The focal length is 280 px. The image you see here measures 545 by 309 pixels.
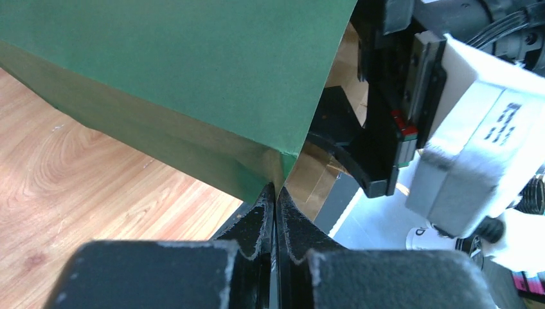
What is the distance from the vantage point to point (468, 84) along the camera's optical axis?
0.10m

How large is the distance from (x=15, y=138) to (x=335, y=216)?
1.368 feet

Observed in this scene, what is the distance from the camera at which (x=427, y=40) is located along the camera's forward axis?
11.9cm

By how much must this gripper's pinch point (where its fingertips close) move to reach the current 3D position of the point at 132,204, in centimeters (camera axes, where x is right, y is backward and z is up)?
(-15.6, -15.1, -3.4)

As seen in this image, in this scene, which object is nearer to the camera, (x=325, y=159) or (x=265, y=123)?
(x=265, y=123)

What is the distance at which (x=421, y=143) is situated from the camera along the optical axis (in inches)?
5.70

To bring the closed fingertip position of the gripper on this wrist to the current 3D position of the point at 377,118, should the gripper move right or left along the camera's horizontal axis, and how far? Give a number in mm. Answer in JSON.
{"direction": "right", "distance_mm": 63}

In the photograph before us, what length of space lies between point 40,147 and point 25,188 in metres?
0.04

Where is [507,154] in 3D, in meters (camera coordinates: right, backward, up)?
(0.076, -0.091, 0.001)

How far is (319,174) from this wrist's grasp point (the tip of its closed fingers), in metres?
0.05

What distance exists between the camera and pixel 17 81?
251 millimetres

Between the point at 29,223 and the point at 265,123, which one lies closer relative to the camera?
the point at 265,123

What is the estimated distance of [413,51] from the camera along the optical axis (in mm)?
127

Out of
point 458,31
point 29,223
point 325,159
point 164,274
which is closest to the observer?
point 164,274

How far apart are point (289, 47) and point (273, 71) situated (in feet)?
0.04

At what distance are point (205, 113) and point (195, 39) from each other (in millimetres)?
37

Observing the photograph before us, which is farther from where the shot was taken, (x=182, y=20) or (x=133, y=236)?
(x=133, y=236)

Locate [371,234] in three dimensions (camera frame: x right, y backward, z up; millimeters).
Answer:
(179, -525, -145)

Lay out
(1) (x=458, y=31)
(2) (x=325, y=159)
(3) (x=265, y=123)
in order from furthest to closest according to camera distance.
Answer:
(2) (x=325, y=159)
(1) (x=458, y=31)
(3) (x=265, y=123)

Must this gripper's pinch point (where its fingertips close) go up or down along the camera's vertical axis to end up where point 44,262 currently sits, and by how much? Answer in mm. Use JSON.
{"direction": "down", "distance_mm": 81}

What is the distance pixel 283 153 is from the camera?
0.11 m

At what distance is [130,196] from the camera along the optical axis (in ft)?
0.98

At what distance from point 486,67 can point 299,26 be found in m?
0.07

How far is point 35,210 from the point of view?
0.835ft

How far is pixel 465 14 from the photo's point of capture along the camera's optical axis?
0.14 metres

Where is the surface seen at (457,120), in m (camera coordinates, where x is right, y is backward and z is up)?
(0.066, -0.101, 0.013)

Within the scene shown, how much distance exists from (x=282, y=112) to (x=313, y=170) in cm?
8.7
